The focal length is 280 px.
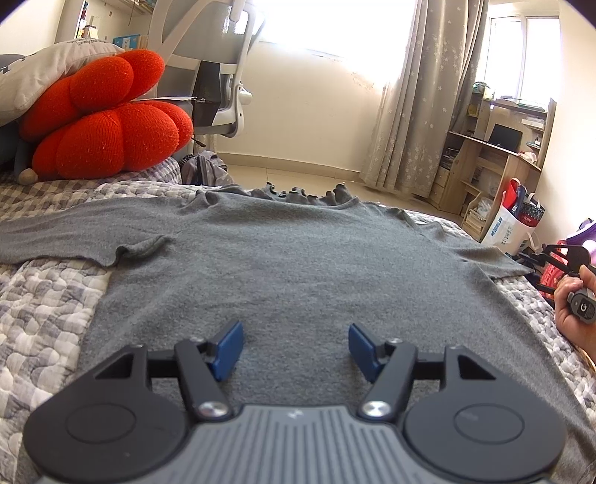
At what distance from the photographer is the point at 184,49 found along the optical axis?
2.269 feet

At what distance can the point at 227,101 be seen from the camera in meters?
0.979

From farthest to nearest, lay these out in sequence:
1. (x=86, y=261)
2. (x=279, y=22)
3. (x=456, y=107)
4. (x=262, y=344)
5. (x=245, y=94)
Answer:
(x=456, y=107) > (x=279, y=22) > (x=245, y=94) > (x=86, y=261) > (x=262, y=344)

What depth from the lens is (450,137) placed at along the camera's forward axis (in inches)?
78.24

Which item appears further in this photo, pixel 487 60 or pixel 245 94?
pixel 487 60

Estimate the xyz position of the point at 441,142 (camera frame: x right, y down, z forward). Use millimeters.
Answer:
(1258, -1025, 1976)

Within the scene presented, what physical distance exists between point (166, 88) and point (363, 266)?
951mm

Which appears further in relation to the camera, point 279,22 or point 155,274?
point 279,22

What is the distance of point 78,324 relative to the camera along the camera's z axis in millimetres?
136

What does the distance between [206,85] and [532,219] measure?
1.920 m

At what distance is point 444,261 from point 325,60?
7.199ft

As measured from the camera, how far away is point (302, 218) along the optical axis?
0.316m

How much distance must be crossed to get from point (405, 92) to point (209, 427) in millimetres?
2305

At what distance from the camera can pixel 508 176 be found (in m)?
1.422

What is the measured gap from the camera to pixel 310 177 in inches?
85.72

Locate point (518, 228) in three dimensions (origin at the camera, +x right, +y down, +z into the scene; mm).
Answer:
(1400, -209, 1312)

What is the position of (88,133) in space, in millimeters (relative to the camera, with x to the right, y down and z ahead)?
(-329, -206, 319)

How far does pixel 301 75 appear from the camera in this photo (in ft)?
6.009

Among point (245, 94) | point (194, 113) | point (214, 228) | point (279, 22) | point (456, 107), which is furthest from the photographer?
point (456, 107)

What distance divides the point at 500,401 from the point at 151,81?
673 millimetres

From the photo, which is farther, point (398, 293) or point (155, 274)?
point (398, 293)

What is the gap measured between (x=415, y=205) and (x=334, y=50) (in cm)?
144.1

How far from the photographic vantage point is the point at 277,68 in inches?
70.14
